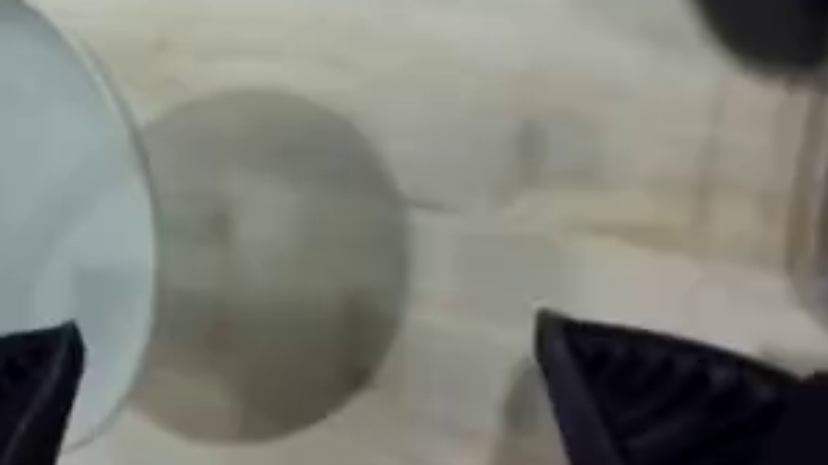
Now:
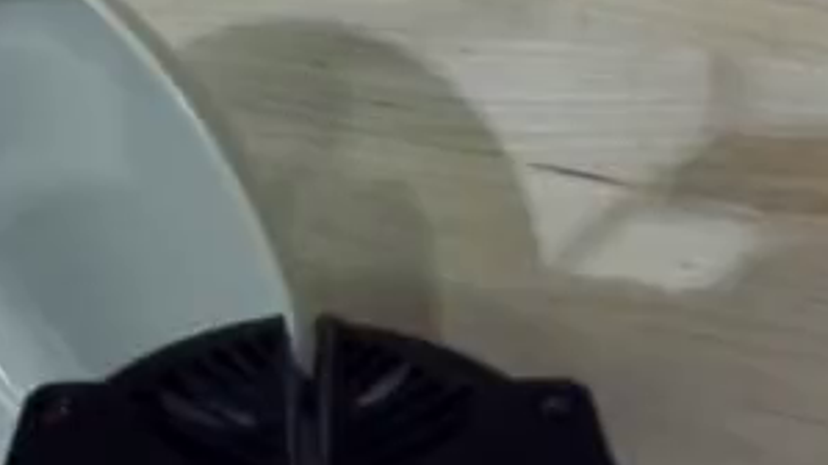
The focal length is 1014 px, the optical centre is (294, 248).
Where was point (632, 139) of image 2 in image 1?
[466, 183]
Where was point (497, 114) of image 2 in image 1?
[375, 164]
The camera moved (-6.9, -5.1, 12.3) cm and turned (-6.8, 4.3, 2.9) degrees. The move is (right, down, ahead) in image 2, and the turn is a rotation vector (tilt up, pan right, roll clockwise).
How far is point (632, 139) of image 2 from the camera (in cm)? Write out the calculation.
Same point in image 1: (466, 183)
Lens distortion: small
With the camera's turn undone = (466, 183) rotated by (6.8, -4.3, -2.9) degrees = (384, 55)
Disparity in x = 384 − 632 = -248 px
Pixels from centre = 384 − 294 = 90 px
Depth = (focal length × move right − pixels from centre × move ahead) / disparity = (1014 × (-6.9) − 90 × 12.3) / (-248) = (-6996.6 − 1107) / (-248) = -8103.6 / (-248) = 32.7 cm
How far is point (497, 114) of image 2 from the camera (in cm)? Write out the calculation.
Same point in image 1: (375, 164)
Lens distortion: small
With the camera's turn undone = (375, 164) rotated by (6.8, -4.3, -2.9) degrees = (292, 39)
Disparity in x = 292 − 497 = -205 px
Pixels from centre = 292 − 294 = -2 px
Depth = (focal length × move right − pixels from centre × move ahead) / disparity = (1014 × (-6.9) − (-2) × 12.3) / (-205) = (-6996.6 − (-24.6)) / (-205) = -6972 / (-205) = 34.0 cm
